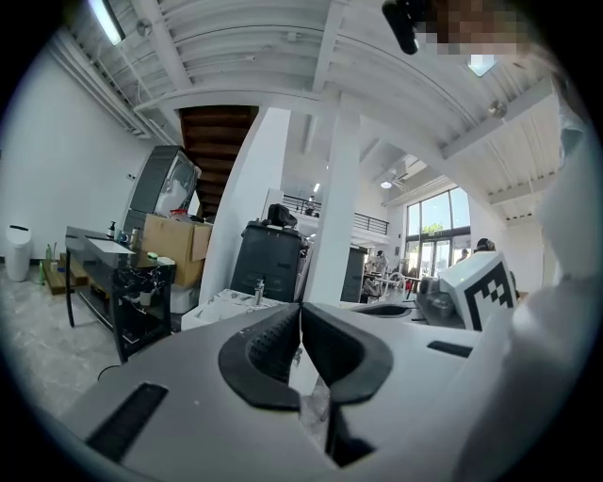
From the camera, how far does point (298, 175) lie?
5.722 meters

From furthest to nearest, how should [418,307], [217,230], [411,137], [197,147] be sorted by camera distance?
[197,147] → [411,137] → [217,230] → [418,307]

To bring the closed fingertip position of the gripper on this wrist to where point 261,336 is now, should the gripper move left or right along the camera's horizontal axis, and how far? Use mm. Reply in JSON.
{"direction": "left", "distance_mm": 27}

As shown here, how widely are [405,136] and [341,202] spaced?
4.429ft

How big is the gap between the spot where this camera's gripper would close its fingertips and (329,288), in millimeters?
860

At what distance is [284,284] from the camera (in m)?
1.188

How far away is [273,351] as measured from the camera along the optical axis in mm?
73

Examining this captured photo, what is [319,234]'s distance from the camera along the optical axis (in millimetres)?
1003

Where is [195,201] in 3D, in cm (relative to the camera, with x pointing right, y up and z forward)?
(-215.3, 70.8, 255.2)

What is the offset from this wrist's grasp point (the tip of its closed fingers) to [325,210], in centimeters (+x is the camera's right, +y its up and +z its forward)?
(18.4, 23.2, 86.9)

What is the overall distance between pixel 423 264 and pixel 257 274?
22.259 feet

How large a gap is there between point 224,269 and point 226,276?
0.363ft

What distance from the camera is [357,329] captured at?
6.4 cm

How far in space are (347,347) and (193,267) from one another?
1232 mm

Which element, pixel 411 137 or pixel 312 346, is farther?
pixel 411 137

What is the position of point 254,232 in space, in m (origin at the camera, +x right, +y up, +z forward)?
(-0.378, 0.031, 1.202)

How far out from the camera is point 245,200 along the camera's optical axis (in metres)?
1.474

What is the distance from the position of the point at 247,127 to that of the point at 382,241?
22.959 feet

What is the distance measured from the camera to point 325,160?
215.56 inches

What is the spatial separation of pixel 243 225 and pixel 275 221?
537 mm

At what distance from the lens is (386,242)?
250.28 inches

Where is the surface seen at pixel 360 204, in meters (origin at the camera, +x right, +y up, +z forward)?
(2.975, 1.486, 6.389)

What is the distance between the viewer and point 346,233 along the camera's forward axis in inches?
37.29

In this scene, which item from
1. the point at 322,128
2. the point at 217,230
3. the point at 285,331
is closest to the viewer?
the point at 285,331

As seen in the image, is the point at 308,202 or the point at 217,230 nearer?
the point at 217,230

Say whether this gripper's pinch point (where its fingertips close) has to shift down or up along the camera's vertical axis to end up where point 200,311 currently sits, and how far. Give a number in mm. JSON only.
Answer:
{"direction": "down", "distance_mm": 257}

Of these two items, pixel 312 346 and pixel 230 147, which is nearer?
pixel 312 346
